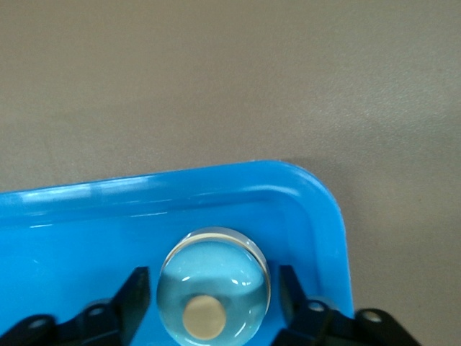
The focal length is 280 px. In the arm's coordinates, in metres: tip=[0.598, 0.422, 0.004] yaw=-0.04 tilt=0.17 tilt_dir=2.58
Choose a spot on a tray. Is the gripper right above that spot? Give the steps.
Tray: pixel (74, 239)
Spot straight below the gripper: (213, 275)
Error right in the image: about -0.091 m
Error up in the image: about 0.018 m
Image right, in the arm's axes = (cos(yaw), sin(yaw)) = (cos(-0.04), sin(-0.04)) = (0.999, -0.040)
Image up, in the arm's axes = (-sin(yaw), cos(yaw)) = (0.040, 0.999)
Move = error right * image right + error up * image up = -0.091 * (0.999, -0.040) + 0.018 * (0.040, 0.999) = (-0.090, 0.022) m
Goal = tip + move = (0.598, 0.422) + (-0.090, 0.022) = (0.508, 0.444) m
Distance to move = sqrt((-0.090)^2 + 0.022^2) = 0.093 m
Lined up (within 0.02 m)? 0.093 >= 0.02, so no
